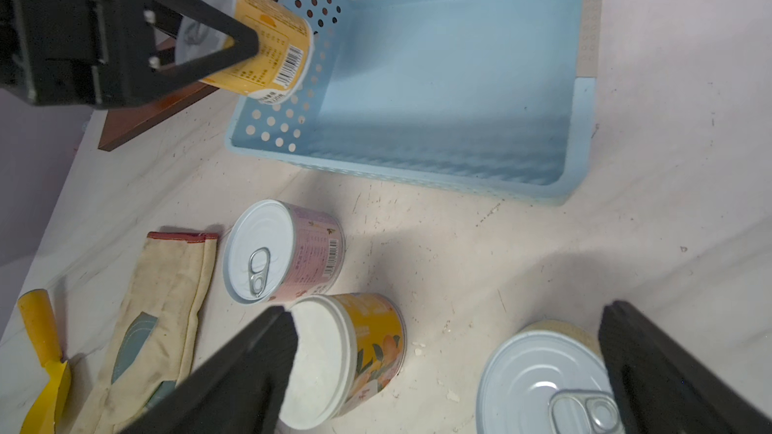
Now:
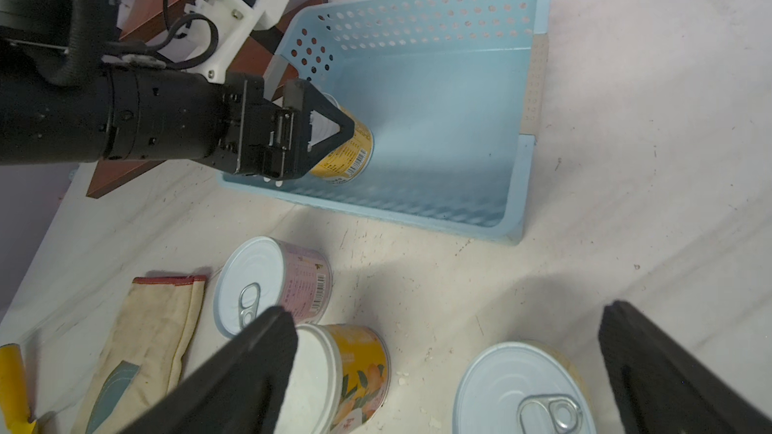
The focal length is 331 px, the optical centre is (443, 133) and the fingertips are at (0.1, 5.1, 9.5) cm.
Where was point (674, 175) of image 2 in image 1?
[736, 147]
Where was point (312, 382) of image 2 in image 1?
[325, 356]
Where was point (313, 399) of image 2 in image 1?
[326, 374]
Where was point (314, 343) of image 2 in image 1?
[325, 315]
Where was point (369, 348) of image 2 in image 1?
[384, 319]
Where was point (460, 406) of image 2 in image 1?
[485, 393]
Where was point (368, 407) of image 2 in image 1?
[384, 377]
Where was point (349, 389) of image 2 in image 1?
[364, 364]
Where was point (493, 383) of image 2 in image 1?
[522, 373]
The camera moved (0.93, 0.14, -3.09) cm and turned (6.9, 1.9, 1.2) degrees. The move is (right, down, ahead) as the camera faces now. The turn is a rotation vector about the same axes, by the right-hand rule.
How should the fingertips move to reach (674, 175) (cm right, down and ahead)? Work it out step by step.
In image 1: (736, 147)
Lens distortion: small
With the camera's turn undone = (736, 147) rotated by (-6.9, -1.9, -1.2) degrees = (721, 180)
Disparity in x = 721 − 674 = 47 px
Pixels from centre = 721 − 443 = 278 px
Depth = (focal length × move right − pixels from centre × move ahead) / disparity = (331 × 0.93 − 278 × (-3.09)) / 47 = (307.83 − (-859.02)) / 47 = 1166.85 / 47 = 24.8 cm
Right of the camera ≈ 17.3 cm
Down from the camera ≈ 2.9 cm
Offset = (right, down, depth) − fingertips = (17.3, 2.9, 24.8) − (0.1, 5.1, 9.5) = (17.2, -2.2, 15.3) cm
Is that point where the fingertips would close? no
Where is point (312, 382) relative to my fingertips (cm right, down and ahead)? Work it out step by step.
In image 1: (325, 356)
Lens distortion: small
With the camera's turn undone = (325, 356) rotated by (-6.9, -1.9, -1.2) degrees = (306, 426)
Disparity in y = 426 − 382 = 44 px
Pixels from centre = 426 − 133 = 293 px
Depth = (focal length × move down − pixels from centre × move ahead) / disparity = (331 × 0.14 − 293 × (-3.09)) / 44 = (46.34 − (-905.37)) / 44 = 951.71 / 44 = 21.6 cm
Right of the camera ≈ -8.6 cm
Down from the camera ≈ 15.2 cm
Offset = (right, down, depth) − fingertips = (-8.6, 15.2, 21.6) − (0.1, 5.1, 9.5) = (-8.7, 10.1, 12.1) cm
Is that point where the fingertips would close? no
